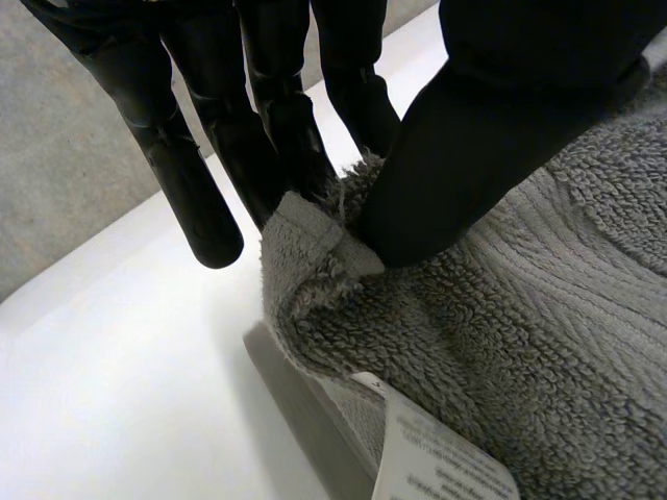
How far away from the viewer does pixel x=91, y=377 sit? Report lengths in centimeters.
27.3 centimeters.
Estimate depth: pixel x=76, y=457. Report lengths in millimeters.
221 millimeters.
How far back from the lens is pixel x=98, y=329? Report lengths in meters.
0.320 meters.
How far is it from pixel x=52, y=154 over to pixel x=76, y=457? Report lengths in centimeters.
39.5 centimeters.
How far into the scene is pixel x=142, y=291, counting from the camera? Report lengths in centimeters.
33.6 centimeters.
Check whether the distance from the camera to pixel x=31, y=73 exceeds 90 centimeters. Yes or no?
No.
